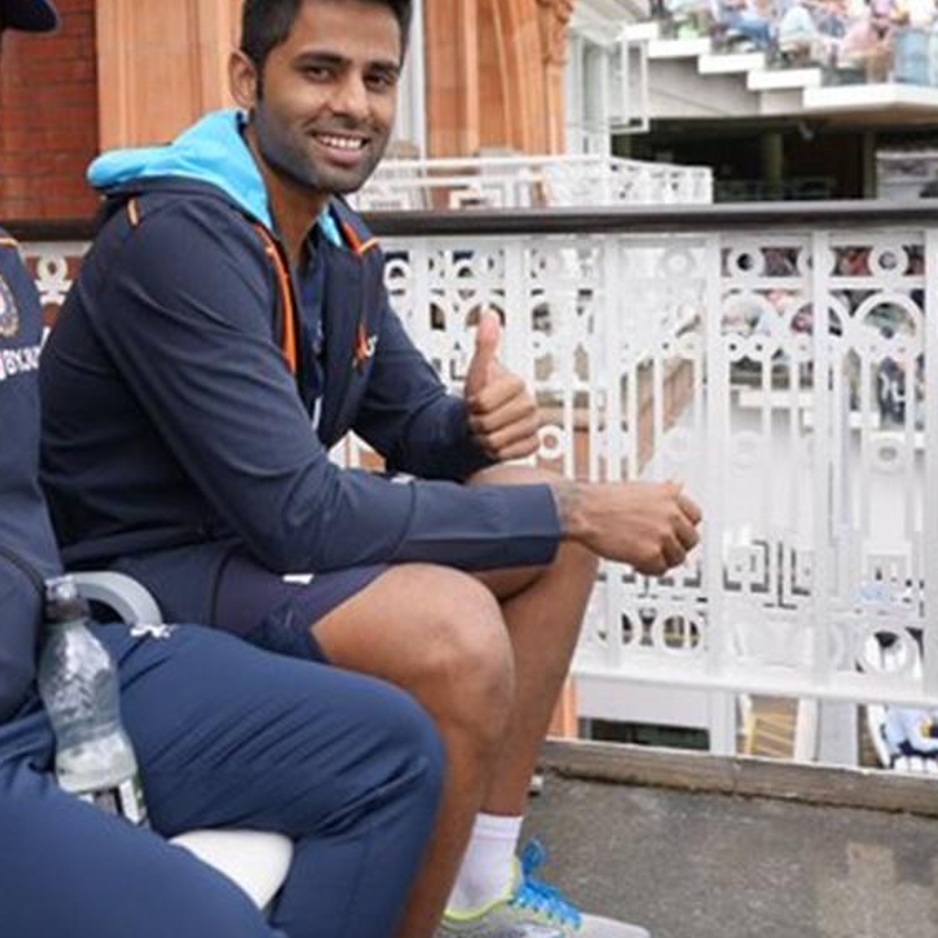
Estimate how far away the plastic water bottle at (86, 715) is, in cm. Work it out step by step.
Edge pixels: (55, 577), (105, 809)
Physical size ≈ 25.9 cm
Size in pixels = √((105 - 55)² + (809 - 577)²) = 237 px
Focal length ≈ 1440 px
Depth = focal length × physical size / size in pixels = 1440 × 25.9 / 237 = 157.4 cm
